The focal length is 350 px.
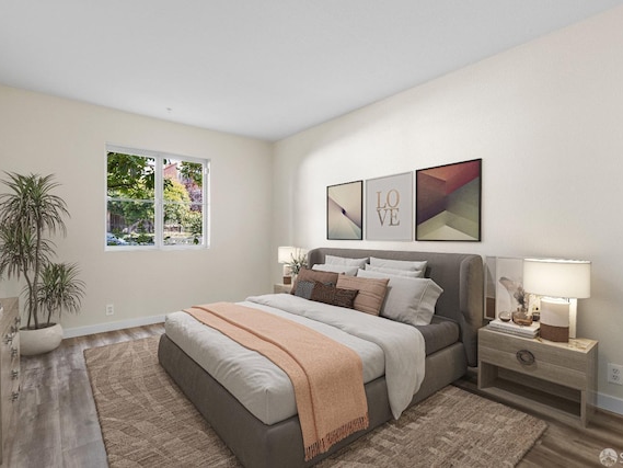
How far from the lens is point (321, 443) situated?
6.14ft

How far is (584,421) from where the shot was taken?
7.21 feet

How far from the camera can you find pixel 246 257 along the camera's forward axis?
18.2 ft

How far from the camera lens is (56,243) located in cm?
401

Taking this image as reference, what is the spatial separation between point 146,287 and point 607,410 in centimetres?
482

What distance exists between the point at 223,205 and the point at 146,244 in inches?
47.0

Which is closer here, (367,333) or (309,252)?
(367,333)

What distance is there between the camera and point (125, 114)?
4.45 meters

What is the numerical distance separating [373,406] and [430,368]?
26.3 inches

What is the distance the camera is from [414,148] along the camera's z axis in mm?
3638

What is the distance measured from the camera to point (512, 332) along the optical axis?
2.57 metres

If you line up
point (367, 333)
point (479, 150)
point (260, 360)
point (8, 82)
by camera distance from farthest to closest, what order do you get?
point (8, 82)
point (479, 150)
point (367, 333)
point (260, 360)

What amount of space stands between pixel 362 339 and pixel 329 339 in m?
0.26

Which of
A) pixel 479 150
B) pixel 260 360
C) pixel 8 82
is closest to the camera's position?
pixel 260 360

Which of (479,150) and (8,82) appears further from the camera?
(8,82)

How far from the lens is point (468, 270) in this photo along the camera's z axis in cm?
289

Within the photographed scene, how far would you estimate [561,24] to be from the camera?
255 centimetres

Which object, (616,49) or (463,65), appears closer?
(616,49)

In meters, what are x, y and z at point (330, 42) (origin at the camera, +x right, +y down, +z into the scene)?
(0.15, -1.55, 2.84)

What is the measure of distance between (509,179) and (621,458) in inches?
78.3

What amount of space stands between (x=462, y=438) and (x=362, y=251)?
2213mm

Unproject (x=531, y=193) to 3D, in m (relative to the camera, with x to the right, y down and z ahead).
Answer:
(1.77, -0.33, 2.77)

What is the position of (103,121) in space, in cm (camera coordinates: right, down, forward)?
(-249, -135, 430)
